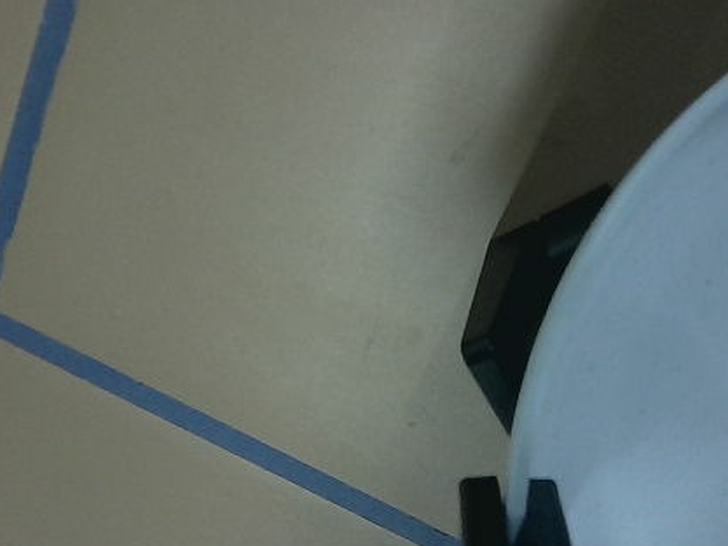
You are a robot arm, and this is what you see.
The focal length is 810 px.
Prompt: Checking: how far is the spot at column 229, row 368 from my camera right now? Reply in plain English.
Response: The depth of the spot at column 229, row 368 is 285 millimeters.

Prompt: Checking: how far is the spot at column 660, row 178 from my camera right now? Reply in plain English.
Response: The depth of the spot at column 660, row 178 is 161 millimeters.

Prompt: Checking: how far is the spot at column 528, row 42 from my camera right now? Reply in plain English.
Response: The depth of the spot at column 528, row 42 is 225 millimeters.

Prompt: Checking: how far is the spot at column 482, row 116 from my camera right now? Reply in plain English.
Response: The depth of the spot at column 482, row 116 is 236 millimeters.

